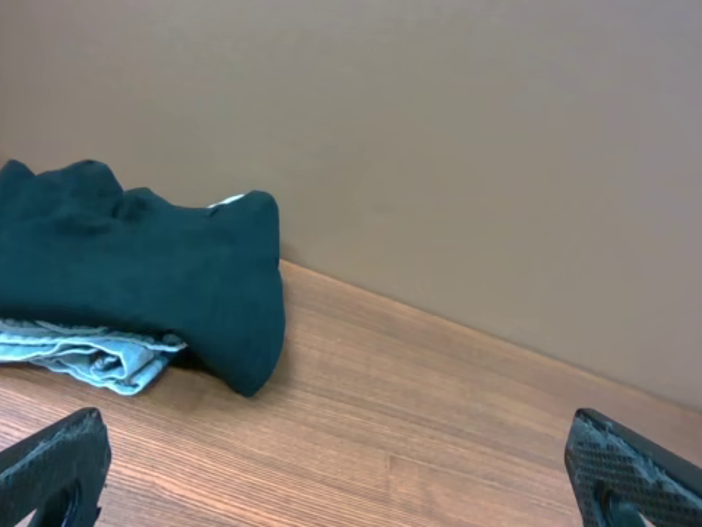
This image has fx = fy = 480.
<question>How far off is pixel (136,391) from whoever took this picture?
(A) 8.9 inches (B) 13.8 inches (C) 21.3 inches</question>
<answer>(B)</answer>
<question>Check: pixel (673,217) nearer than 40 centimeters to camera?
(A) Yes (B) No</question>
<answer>(B)</answer>
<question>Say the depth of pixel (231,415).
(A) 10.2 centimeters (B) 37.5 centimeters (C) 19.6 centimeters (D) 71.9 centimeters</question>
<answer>(B)</answer>
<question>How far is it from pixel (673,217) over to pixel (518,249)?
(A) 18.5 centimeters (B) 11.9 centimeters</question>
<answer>(A)</answer>
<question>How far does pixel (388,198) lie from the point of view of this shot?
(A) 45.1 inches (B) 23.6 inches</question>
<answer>(B)</answer>
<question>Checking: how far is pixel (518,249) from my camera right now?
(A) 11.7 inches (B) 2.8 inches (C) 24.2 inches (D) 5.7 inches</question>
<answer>(C)</answer>
